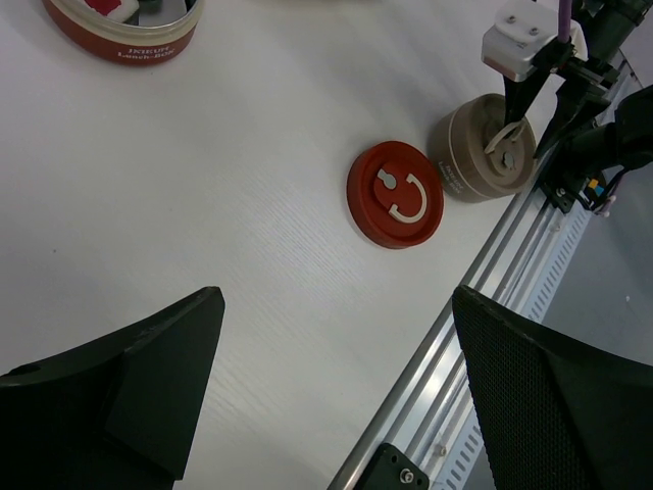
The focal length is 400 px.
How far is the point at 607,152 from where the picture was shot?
0.542 metres

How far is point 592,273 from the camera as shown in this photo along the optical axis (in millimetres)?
595

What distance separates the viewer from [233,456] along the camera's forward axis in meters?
0.321

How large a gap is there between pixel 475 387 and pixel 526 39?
278mm

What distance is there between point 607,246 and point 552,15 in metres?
0.466

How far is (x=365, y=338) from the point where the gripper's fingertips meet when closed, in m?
0.260

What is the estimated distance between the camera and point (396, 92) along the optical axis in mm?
461

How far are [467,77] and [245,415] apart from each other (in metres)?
0.486

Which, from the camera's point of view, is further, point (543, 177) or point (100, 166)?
point (543, 177)

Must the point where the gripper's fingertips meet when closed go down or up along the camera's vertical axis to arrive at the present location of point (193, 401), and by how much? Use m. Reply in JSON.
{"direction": "down", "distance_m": 0.029}

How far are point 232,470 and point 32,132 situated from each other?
299mm

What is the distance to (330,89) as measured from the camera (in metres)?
0.417

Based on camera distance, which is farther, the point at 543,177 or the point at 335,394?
the point at 543,177

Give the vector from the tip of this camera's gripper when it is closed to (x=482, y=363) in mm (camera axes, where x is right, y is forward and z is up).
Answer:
(44, -30, -16)

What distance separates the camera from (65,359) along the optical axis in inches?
3.21

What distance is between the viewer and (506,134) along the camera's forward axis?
43.0 cm

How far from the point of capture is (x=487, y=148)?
1.401ft

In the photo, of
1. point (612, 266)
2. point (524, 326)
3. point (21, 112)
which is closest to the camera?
point (524, 326)

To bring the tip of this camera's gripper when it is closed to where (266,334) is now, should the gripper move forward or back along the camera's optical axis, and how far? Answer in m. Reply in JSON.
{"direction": "forward", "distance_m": 0.200}

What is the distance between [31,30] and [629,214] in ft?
2.731

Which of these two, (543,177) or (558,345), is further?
(543,177)

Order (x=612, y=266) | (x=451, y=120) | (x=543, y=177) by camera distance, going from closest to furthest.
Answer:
(x=451, y=120) < (x=543, y=177) < (x=612, y=266)

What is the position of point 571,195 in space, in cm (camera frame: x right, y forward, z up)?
(34.8, 57.3, 7.3)

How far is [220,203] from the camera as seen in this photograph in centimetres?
34.6

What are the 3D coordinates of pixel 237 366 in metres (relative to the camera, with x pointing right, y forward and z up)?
(-0.079, 0.333, -0.102)

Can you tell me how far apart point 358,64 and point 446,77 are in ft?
0.444

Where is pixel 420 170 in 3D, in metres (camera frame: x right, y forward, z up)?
(0.099, 0.443, 0.083)
